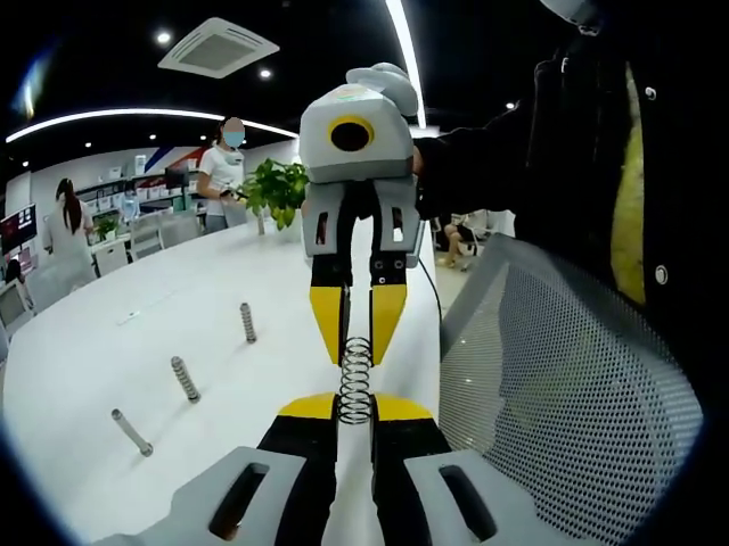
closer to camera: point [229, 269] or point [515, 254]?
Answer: point [515, 254]
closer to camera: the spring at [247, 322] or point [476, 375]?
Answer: point [476, 375]
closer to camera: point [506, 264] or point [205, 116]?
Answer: point [506, 264]
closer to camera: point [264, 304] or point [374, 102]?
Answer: point [374, 102]
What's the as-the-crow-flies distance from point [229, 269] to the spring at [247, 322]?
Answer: 15.1 in
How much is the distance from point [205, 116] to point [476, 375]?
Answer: 195.5 in
